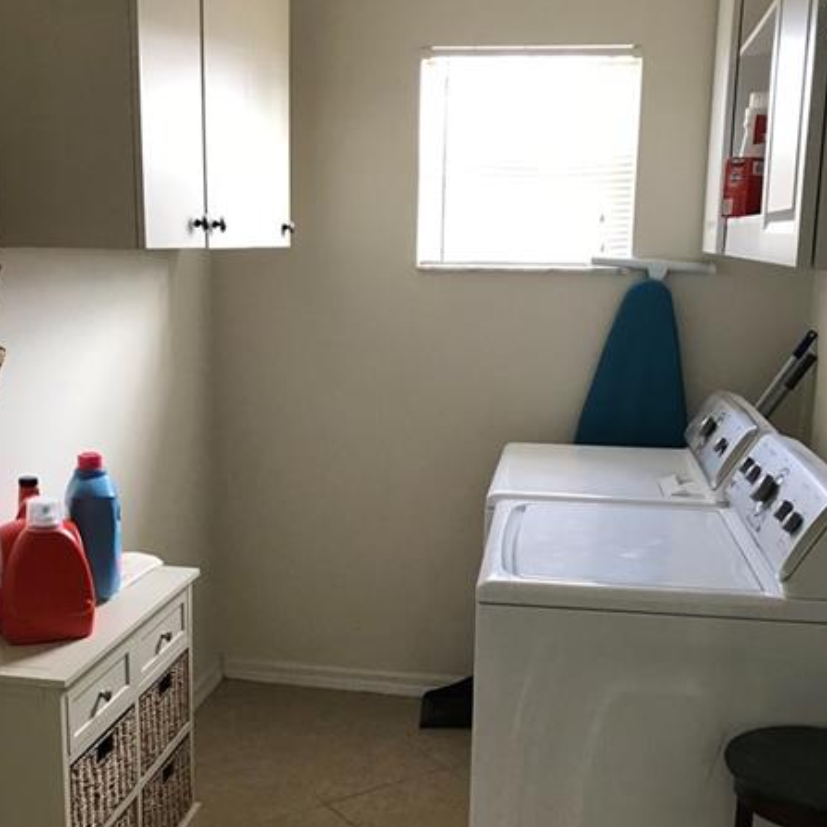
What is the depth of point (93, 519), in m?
2.491
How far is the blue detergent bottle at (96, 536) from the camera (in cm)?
253.4
